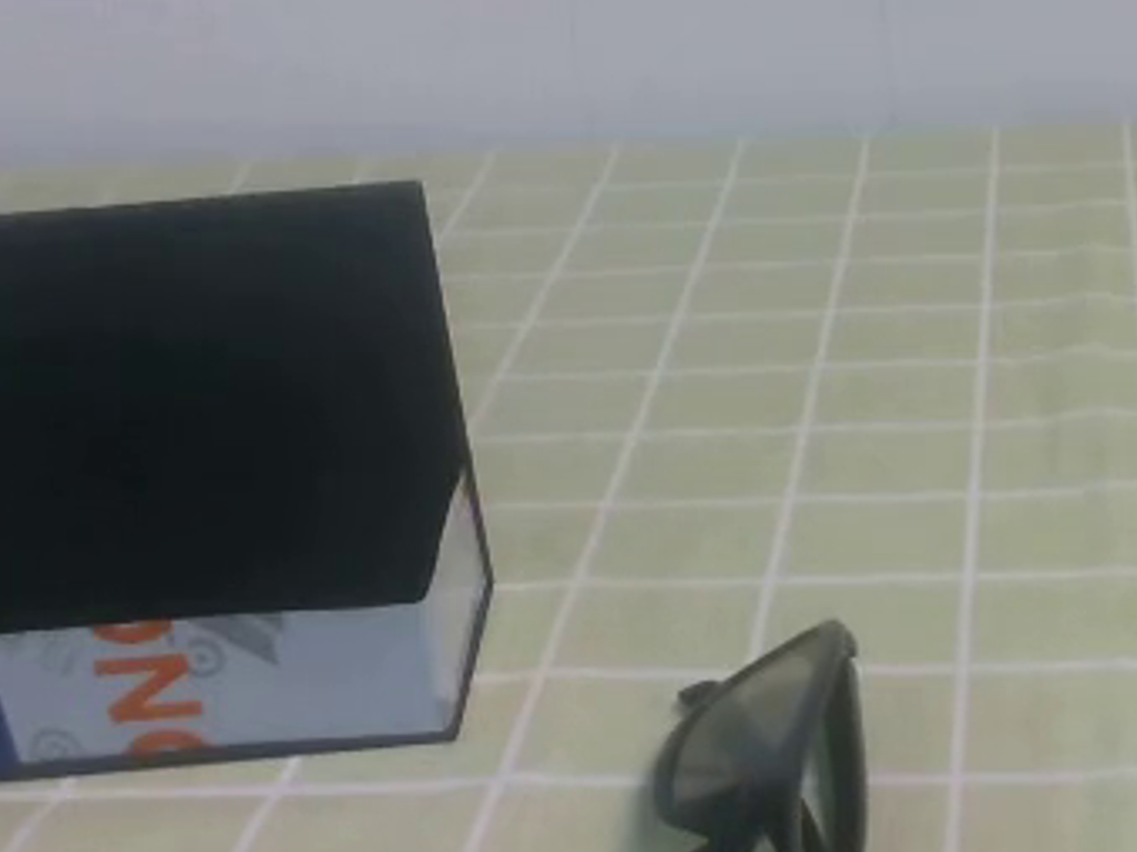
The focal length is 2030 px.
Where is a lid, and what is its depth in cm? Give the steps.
Location: (129, 414)
Edges: (105, 210), (138, 618)
Apparent size = √((138 − 105)² + (618 − 210)²) = 409 px
Actual size ≈ 8.8 cm
Depth = focal length × actual size ÷ apparent size = 2030 × 8.8 ÷ 409 = 43.7 cm
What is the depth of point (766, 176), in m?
0.75
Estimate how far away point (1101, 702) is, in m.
0.44
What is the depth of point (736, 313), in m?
0.64
